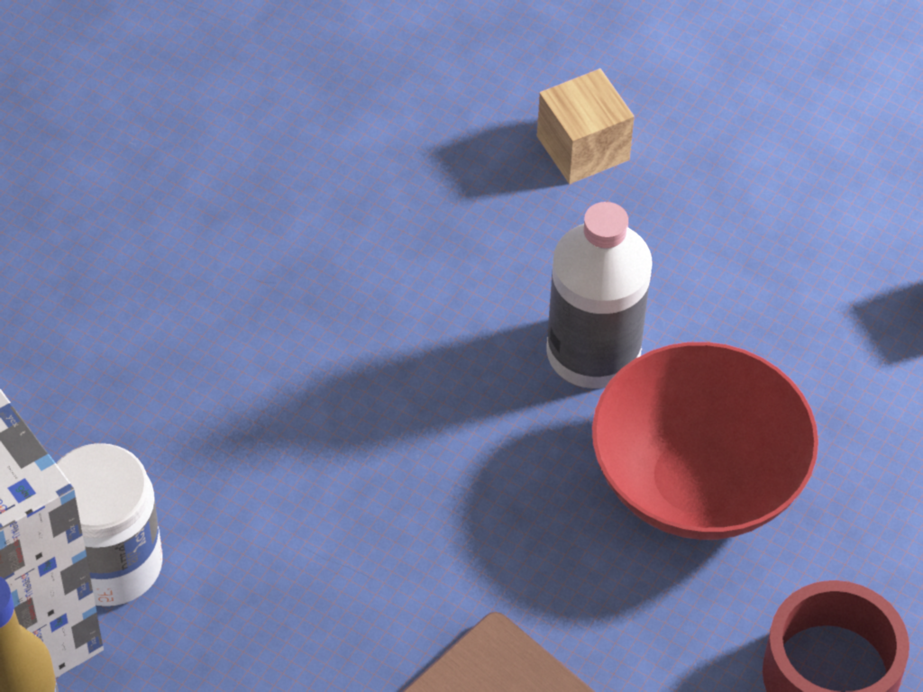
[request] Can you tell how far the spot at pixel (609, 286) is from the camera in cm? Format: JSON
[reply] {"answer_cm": 195}
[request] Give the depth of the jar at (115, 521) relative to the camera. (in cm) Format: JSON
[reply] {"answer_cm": 185}
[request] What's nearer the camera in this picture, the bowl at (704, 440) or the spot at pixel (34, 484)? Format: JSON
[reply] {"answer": "spot at pixel (34, 484)"}
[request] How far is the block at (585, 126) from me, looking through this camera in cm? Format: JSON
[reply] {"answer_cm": 211}
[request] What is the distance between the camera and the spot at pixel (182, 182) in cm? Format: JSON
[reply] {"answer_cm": 214}
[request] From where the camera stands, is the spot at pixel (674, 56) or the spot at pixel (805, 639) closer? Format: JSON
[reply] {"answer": "spot at pixel (805, 639)"}
